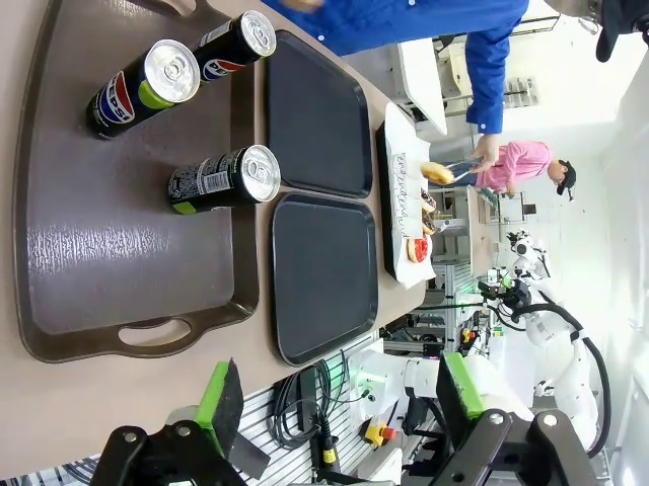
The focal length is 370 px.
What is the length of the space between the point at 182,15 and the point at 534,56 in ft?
17.17

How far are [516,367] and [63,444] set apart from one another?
2896mm

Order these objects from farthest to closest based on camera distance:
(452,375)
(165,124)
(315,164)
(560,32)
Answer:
(560,32) → (315,164) → (165,124) → (452,375)

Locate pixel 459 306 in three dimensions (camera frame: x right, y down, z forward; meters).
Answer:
(1.001, 0.432, 2.583)

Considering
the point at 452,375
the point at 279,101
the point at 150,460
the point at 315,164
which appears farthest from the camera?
the point at 315,164

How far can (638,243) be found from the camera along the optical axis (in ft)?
10.12

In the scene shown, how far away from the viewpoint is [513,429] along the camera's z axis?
0.08 metres

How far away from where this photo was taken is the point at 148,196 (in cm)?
34.2

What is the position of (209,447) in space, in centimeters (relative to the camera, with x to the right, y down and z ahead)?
(-3.3, 5.6, 9.0)

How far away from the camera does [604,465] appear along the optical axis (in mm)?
2969

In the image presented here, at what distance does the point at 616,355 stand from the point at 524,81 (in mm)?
3712

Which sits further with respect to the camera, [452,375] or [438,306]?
[438,306]

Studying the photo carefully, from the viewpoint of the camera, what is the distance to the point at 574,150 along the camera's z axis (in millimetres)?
3781

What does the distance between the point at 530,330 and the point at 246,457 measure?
901 mm

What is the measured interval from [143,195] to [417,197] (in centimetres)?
70.7

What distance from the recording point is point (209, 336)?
15.92 inches

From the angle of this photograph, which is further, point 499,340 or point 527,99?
point 527,99

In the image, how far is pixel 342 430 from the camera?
96.0 centimetres

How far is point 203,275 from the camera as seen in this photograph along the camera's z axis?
0.40m

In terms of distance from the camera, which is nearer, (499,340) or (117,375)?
(117,375)

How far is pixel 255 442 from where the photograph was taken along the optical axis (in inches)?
26.00

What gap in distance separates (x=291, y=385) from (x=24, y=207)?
629 mm

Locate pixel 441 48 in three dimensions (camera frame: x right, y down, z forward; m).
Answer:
(1.393, -2.387, 3.792)
